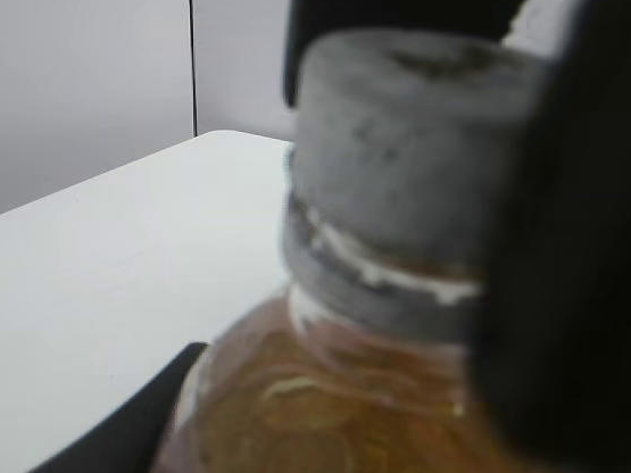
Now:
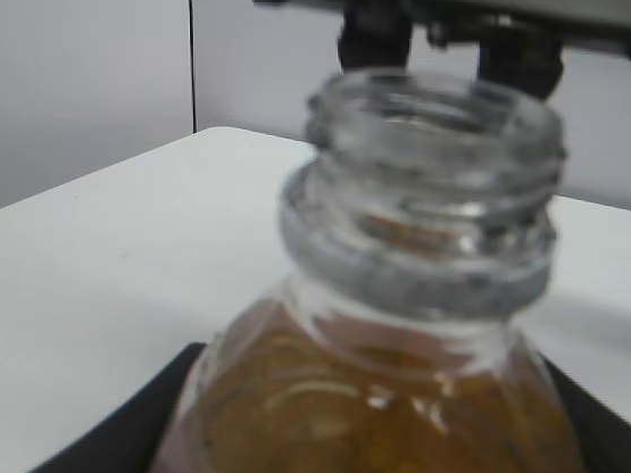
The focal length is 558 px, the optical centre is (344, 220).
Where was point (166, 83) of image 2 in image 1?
[167, 86]
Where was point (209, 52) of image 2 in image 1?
[210, 55]
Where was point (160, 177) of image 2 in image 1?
[160, 182]
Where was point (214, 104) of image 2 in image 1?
[215, 106]
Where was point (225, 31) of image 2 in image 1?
[226, 33]
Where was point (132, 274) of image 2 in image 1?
[131, 282]
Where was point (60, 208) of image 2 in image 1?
[59, 214]
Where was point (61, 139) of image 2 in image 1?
[61, 142]
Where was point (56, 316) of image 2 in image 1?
[54, 326]
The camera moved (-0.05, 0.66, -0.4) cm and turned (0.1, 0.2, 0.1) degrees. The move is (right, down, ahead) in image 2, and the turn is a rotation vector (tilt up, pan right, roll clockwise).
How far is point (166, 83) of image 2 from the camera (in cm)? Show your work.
Match in image 1: (167, 86)
Lens distortion: small
Without the rotation = (167, 86) rotated by (-0.1, -0.2, -0.1) degrees = (165, 87)
Parallax in y = 87 - 83 = 4 px, too small to triangulate
Estimated depth ≈ 77.2 cm
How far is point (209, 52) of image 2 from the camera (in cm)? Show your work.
Match in image 1: (210, 55)
Lens distortion: small
Without the rotation = (210, 55) rotated by (-0.1, -0.2, -0.1) degrees = (208, 56)
Parallax in y = 56 - 52 = 4 px, too small to triangulate
Estimated depth ≈ 78.6 cm
